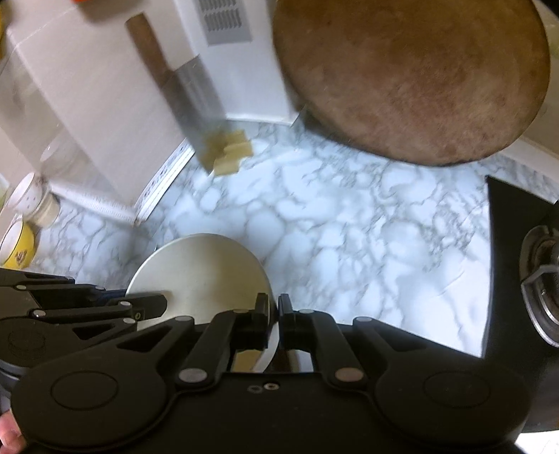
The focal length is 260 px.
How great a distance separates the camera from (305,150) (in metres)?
0.44

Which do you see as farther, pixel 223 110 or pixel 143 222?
pixel 223 110

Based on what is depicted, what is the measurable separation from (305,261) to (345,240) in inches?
2.28

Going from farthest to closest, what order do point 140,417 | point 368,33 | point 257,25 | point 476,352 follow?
point 257,25 → point 368,33 → point 476,352 → point 140,417

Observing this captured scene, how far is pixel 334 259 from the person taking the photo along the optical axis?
1.029ft

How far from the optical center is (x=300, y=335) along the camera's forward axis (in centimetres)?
9.2

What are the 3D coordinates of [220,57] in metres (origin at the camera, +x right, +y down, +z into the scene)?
(-0.092, -0.268, 0.342)

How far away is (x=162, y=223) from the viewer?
1.231 feet

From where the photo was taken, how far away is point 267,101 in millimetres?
391

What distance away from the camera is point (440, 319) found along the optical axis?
24.6cm

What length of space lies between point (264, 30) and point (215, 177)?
0.25 metres

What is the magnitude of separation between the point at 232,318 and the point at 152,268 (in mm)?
100

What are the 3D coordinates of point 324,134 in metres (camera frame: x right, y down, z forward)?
(0.084, -0.173, 0.459)

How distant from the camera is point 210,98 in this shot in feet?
1.25

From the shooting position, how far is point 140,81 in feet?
0.90

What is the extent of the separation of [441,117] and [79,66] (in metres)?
0.47

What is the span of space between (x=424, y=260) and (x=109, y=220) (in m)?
0.53

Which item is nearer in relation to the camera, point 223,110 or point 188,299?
point 188,299

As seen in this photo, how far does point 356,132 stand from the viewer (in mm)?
375

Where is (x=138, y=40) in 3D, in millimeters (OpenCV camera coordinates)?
(-178, -243, 235)

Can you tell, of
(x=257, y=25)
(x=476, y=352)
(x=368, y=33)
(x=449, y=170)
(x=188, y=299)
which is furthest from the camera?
(x=449, y=170)

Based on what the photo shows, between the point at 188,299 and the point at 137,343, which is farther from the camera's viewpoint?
the point at 188,299

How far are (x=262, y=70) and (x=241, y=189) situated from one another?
0.631ft
